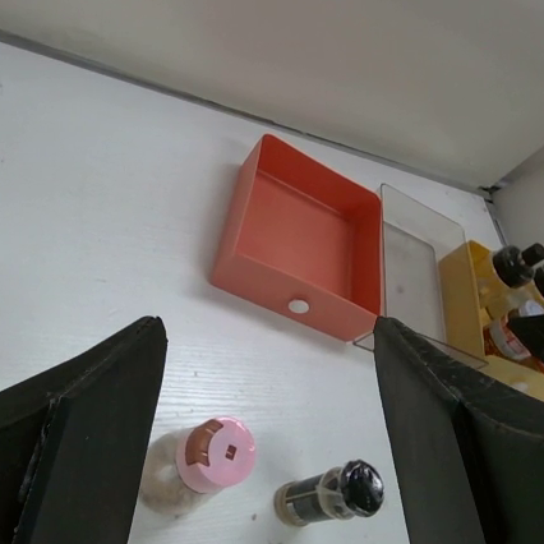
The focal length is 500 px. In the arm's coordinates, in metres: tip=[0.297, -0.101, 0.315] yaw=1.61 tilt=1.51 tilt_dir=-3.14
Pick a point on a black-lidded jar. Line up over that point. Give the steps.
Black-lidded jar: pixel (345, 493)
Where the gripper would land: (67, 498)
Error right in the picture ≈ 0.181 m
Error up in the picture ≈ 0.005 m
Picture right, in the arm's axes = (cos(yaw), sin(yaw)) = (cos(1.61), sin(1.61)) = (-0.039, 0.999)
Picture up, in the arm's axes = (-sin(yaw), cos(yaw)) = (-0.999, -0.039)
Move = error right × picture right + error up × picture up = 0.181 × (-0.039, 0.999) + 0.005 × (-0.999, -0.039) = (-0.012, 0.181) m
Target = tip + move = (0.297, -0.101) + (-0.012, 0.181) = (0.285, 0.080) m
Length of the move = √((-0.012)² + 0.181²) = 0.181 m
Lined up before the move (within 0.02 m)? 0.181 ≥ 0.02, so no
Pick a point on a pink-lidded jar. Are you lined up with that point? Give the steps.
Pink-lidded jar: pixel (192, 462)
Where the gripper would land: (67, 498)
Error right in the picture ≈ 0.059 m
Error up in the picture ≈ 0.013 m
Picture right, in the arm's axes = (cos(yaw), sin(yaw)) = (cos(1.61), sin(1.61)) = (-0.039, 0.999)
Picture up, in the arm's axes = (-sin(yaw), cos(yaw)) = (-0.999, -0.039)
Move = error right × picture right + error up × picture up = 0.059 × (-0.039, 0.999) + 0.013 × (-0.999, -0.039) = (-0.015, 0.058) m
Target = tip + move = (0.297, -0.101) + (-0.015, 0.058) = (0.282, -0.043) m
Length of the move = √((-0.015)² + 0.058²) = 0.060 m
Lined up (within 0.02 m)? 0.060 ≥ 0.02, so no
